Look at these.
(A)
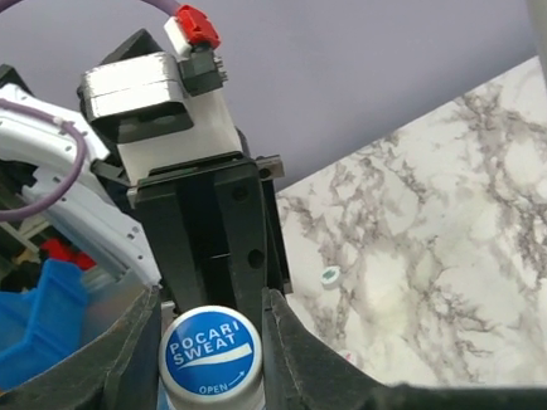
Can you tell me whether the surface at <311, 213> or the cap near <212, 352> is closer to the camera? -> the cap near <212, 352>
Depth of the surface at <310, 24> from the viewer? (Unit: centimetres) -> 73.4 centimetres
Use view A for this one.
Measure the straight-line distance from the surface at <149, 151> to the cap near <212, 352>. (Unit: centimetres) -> 14.2 centimetres
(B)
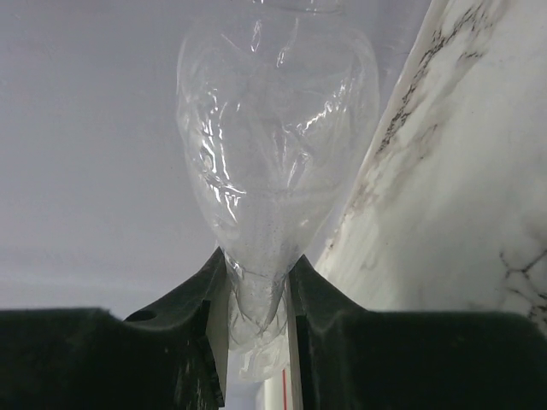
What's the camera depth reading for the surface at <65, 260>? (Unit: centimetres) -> 29.5 centimetres
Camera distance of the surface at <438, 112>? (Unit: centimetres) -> 11.2 centimetres
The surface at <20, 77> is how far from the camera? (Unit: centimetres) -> 16.1 centimetres
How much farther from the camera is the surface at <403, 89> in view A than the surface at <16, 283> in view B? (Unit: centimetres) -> 48.0 centimetres
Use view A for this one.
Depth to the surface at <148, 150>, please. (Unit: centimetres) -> 24.2 centimetres
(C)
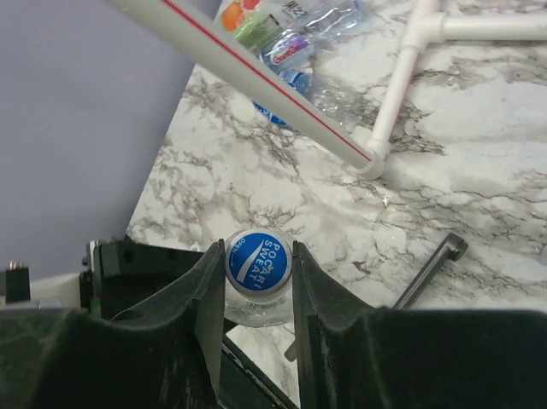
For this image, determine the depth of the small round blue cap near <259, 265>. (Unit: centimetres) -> 13.5 centimetres
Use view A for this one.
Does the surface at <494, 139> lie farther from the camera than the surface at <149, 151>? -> yes
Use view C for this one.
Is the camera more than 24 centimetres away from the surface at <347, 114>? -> yes
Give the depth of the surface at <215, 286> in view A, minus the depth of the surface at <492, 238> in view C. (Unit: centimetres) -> -8.9 centimetres
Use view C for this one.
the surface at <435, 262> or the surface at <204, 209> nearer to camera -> the surface at <435, 262>
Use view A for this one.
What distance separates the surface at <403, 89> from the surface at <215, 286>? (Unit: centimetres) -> 63.5 centimetres
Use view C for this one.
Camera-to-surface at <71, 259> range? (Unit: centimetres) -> 73.2 centimetres
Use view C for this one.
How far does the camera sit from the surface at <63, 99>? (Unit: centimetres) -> 60.4 centimetres
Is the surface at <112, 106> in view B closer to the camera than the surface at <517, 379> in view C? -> no
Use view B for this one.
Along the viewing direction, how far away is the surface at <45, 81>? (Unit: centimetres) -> 16.2 centimetres
